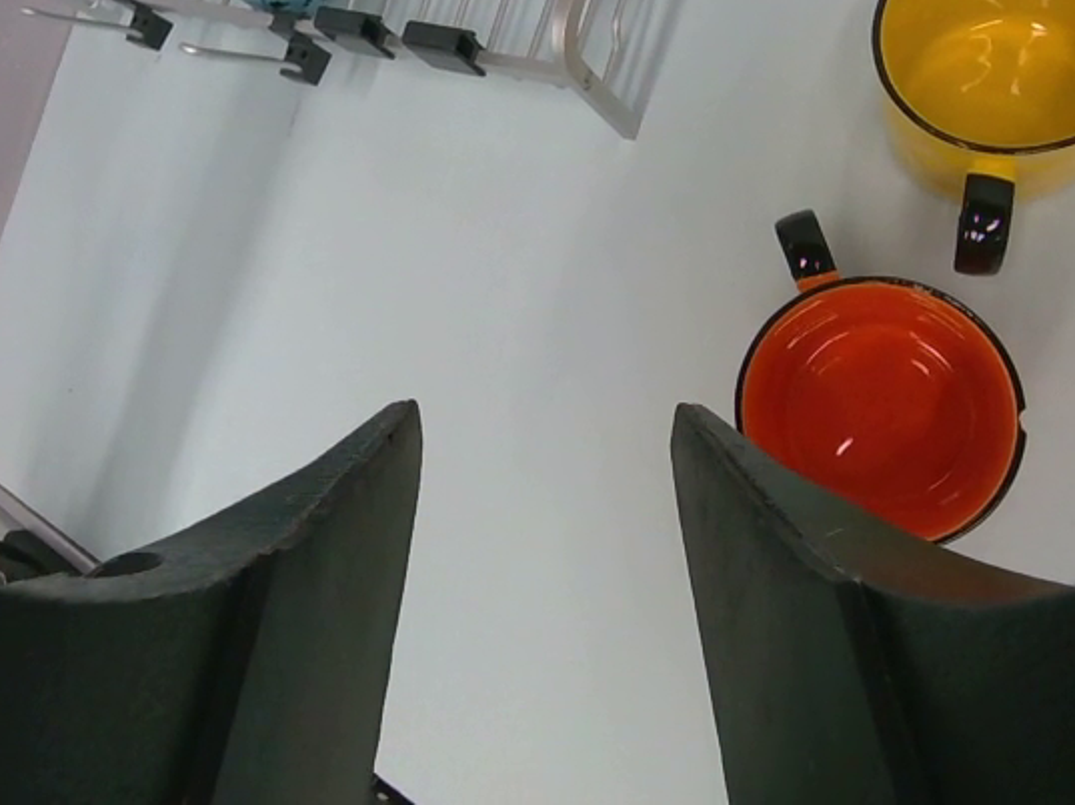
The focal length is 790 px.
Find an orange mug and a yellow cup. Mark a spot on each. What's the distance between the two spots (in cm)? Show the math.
Orange mug: at (877, 389), depth ≈ 31.6 cm
Yellow cup: at (1029, 23), depth ≈ 30.1 cm
Difference across the image ≈ 15.3 cm
Depth difference = 31.6 - 30.1 = 1.5 cm
Straight-line distance = √(difference across the image² + depth difference²) = √(15.3² + 1.5²) = 15.4 cm
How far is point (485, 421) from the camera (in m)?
0.400
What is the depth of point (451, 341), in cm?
41.4
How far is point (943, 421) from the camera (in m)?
0.304
